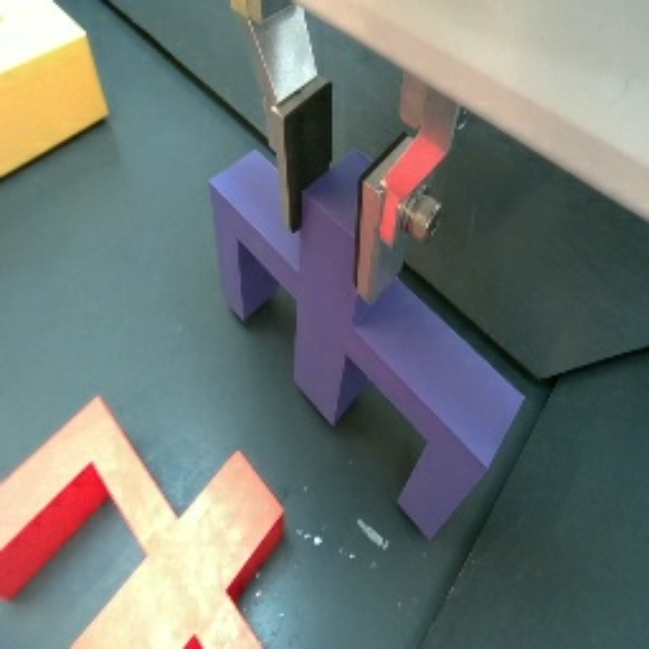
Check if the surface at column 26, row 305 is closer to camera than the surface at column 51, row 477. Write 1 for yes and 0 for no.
0
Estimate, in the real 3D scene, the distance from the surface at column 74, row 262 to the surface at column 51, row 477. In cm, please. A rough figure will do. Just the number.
13
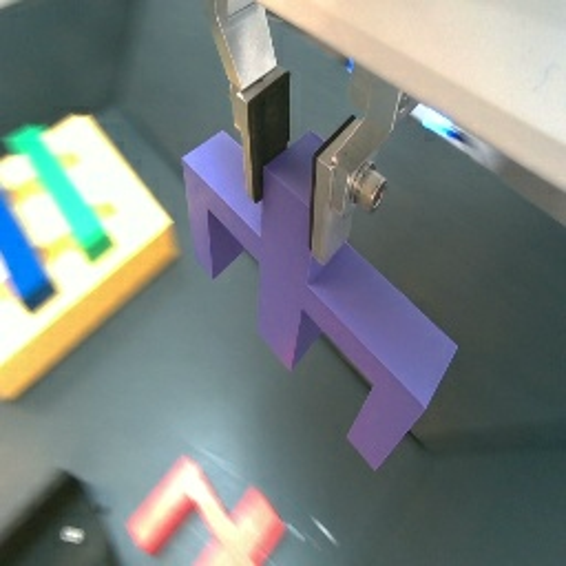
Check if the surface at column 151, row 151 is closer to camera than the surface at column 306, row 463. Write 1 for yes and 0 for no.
0
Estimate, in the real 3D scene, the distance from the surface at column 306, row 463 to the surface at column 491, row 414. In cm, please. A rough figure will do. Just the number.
19
